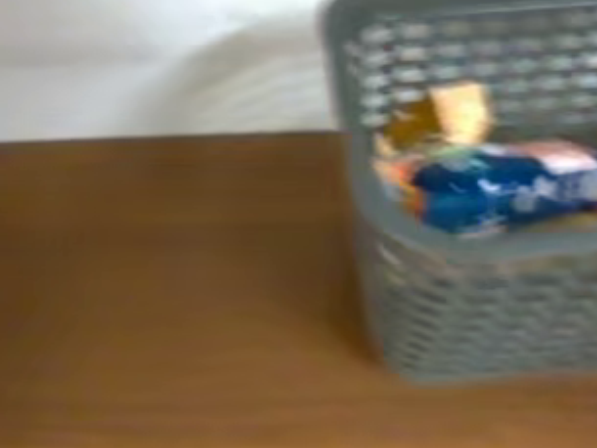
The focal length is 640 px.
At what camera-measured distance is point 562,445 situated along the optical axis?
1.910ft

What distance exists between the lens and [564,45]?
62.9cm

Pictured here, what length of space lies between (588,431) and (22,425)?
53.7 centimetres

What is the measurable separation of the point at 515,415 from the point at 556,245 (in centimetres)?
28.0

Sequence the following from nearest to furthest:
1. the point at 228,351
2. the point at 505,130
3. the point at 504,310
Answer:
1. the point at 504,310
2. the point at 228,351
3. the point at 505,130

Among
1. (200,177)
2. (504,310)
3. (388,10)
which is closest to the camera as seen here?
(504,310)

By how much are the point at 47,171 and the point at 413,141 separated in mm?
468

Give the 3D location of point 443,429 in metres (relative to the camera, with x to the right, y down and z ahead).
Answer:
(0.135, 0.193, 0.592)

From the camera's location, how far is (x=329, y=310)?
676 mm

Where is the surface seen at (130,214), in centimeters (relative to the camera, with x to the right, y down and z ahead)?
(-20.6, -1.1, 76.5)

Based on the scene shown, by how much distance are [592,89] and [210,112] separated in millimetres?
439

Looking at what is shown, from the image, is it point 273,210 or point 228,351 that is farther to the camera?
point 273,210

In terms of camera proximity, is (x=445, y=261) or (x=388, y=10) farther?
(x=388, y=10)

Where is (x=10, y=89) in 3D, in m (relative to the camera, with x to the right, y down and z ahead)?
(-0.360, -0.168, 0.786)

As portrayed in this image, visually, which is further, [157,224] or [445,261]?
[157,224]

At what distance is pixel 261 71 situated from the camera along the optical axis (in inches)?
30.80

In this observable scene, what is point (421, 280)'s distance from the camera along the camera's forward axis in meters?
0.445

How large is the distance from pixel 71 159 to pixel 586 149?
1.993 ft

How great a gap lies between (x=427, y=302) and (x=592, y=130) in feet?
1.167

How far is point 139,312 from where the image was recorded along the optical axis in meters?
0.673

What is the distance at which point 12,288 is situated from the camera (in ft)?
2.276

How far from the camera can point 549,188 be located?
23.65 inches

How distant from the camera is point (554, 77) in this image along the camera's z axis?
652mm
